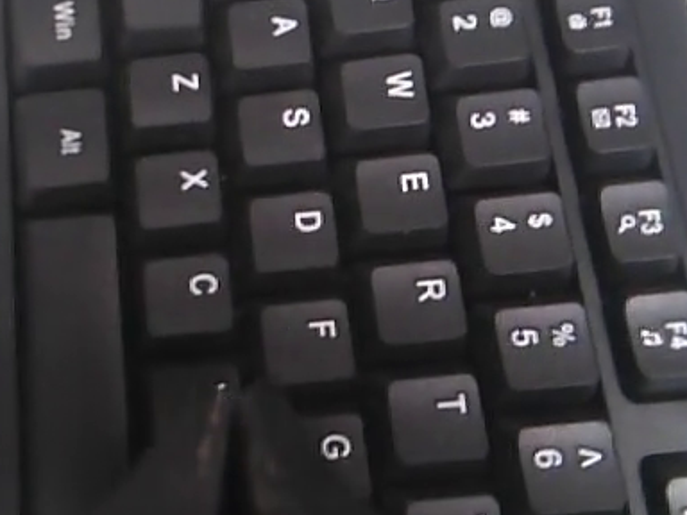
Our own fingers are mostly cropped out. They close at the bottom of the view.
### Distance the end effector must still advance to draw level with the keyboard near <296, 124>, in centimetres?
Approximately 5.3cm.

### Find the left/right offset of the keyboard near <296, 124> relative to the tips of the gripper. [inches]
Just about 0.5in to the right.

